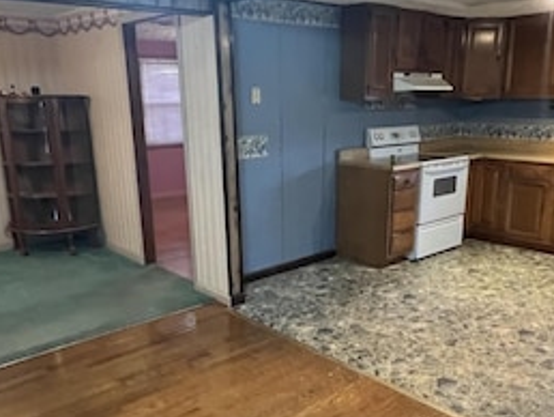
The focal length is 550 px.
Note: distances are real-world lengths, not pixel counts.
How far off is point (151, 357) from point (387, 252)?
2.34 metres

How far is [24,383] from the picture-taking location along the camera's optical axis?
10.1 feet

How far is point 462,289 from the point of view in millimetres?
4306

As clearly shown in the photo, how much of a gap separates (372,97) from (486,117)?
6.26ft

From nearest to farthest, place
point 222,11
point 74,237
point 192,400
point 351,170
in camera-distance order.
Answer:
point 192,400
point 222,11
point 351,170
point 74,237

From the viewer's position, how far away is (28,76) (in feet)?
19.0

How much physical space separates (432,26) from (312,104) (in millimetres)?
1478

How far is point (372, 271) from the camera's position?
480cm

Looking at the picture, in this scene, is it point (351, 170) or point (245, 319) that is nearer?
point (245, 319)

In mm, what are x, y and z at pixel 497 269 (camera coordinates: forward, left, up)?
(4774, -1960, -557)

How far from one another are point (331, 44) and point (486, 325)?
2744mm

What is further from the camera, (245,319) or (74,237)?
(74,237)

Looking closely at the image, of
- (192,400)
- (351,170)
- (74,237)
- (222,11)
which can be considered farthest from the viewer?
(74,237)

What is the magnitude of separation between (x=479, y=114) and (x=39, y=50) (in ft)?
15.4

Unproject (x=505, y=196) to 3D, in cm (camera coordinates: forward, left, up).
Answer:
(543, -229, 10)

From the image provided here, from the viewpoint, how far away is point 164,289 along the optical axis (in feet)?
15.0

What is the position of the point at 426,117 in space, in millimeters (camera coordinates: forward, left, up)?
(5977, -1623, 955)

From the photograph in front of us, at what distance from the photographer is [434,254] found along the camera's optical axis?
5.21 metres

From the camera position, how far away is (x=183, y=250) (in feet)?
18.6

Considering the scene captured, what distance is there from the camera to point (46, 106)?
5472 mm

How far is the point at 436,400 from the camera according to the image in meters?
2.75

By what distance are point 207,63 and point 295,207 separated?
5.00 ft

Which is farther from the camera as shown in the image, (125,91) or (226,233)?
(125,91)
